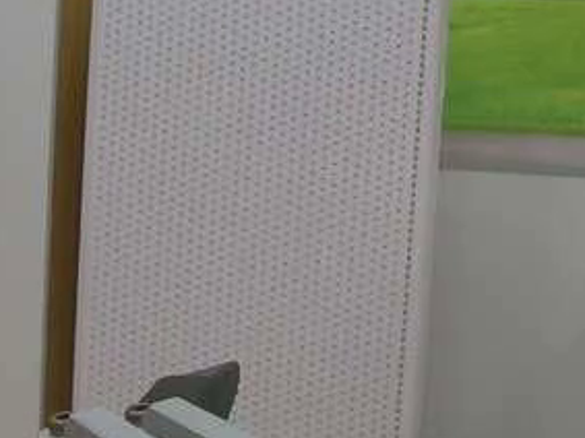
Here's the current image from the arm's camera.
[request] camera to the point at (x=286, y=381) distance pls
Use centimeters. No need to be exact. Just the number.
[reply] 127
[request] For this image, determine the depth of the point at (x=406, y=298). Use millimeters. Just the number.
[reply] 1221
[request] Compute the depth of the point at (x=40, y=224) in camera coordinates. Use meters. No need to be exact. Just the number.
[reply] 1.37
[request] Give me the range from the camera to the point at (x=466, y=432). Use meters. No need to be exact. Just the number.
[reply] 1.74
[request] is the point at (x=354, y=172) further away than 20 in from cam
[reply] Yes.
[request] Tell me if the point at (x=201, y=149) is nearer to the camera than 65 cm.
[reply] No.
